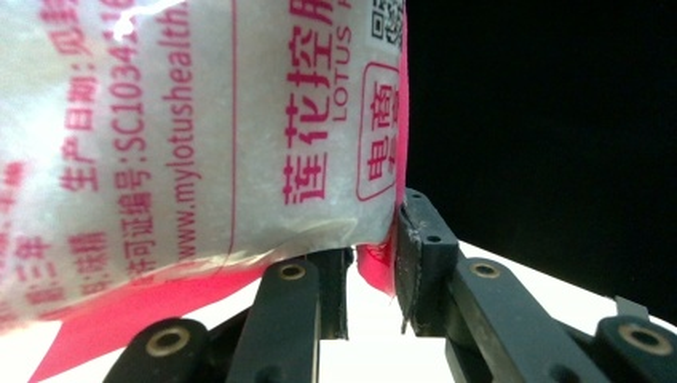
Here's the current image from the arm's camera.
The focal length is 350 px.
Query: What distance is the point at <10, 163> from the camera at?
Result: 5.2 centimetres
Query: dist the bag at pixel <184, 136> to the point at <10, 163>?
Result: 2.5 centimetres
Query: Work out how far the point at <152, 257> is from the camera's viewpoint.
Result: 6.5 centimetres
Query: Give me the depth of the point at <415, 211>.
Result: 8.9 centimetres
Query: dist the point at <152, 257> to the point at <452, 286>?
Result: 6.0 centimetres
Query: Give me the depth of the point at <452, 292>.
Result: 7.2 centimetres
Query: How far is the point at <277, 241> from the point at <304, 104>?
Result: 3.0 centimetres
